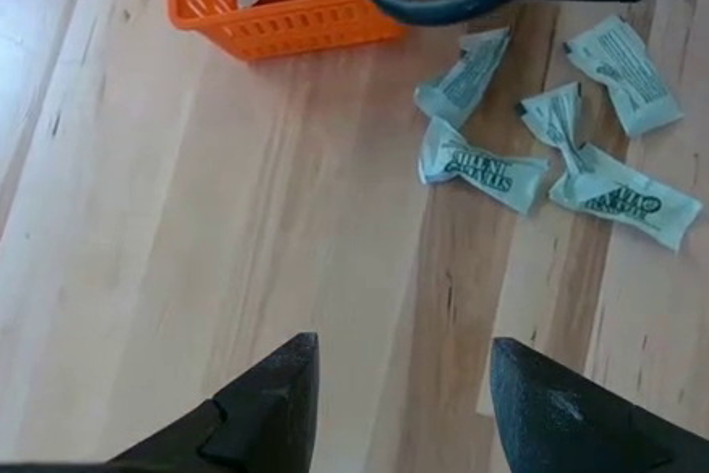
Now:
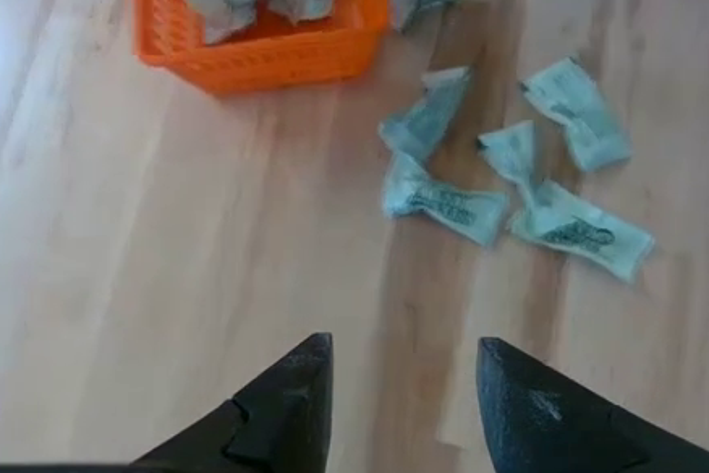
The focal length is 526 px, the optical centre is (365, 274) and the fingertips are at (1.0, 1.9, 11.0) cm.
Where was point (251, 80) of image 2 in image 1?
[285, 43]
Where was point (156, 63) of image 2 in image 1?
[189, 27]
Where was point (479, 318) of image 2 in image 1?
[517, 289]
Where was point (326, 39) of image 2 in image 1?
out of view
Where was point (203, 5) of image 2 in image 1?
out of view
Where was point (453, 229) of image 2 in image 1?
[491, 197]
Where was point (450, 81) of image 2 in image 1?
[489, 43]
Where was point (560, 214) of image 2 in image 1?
[604, 181]
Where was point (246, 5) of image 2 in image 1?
out of view
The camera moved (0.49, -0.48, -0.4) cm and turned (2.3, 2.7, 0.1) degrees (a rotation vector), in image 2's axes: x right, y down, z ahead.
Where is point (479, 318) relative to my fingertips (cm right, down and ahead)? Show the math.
In image 1: (517, 289)
Lens distortion: small
Without the rotation = (517, 289) rotated by (-2.3, -2.7, -0.1) degrees = (491, 310)
Disparity in x = 491 − 479 = 12 px
Pixels from centre = 491 − 365 = 126 px
Depth = (focal length × move right − pixels from centre × move ahead) ÷ disparity = (526 × 0.49 − 126 × (-0.4)) ÷ 12 = (257.74 − (-50.4)) ÷ 12 = 308.14 ÷ 12 = 25.7 cm
Right of the camera = (x − centre x) × depth ÷ focal length = (479 − 365) × 25.7 ÷ 526 = 5.6 cm
Down from the camera = (y − centre y) × depth ÷ focal length = (318 − 274) × 25.7 ÷ 526 = 2.1 cm
From the fingertips = (right, down, depth) − fingertips = (5.6, 2.1, 25.7) − (1.0, 1.9, 11.0) = (4.6, 0.2, 14.7) cm
Would closing now pinch that exact spot? no
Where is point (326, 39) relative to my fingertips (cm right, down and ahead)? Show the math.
In image 1: out of view, so can't triangulate
Depth by eye ≈ 22.6 cm
Right of the camera = (x − centre x) × depth ÷ focal length = (326 − 365) × 22.6 ÷ 526 = -1.7 cm
Down from the camera = (y − centre y) × depth ÷ focal length = (39 − 274) × 22.6 ÷ 526 = -10.1 cm
From the fingertips = (right, down, depth) − fingertips = (-1.7, -10.1, 22.6) − (1.0, 1.9, 11.0) = (-2.7, -12.0, 11.6) cm
Would closing now pinch that exact spot? no
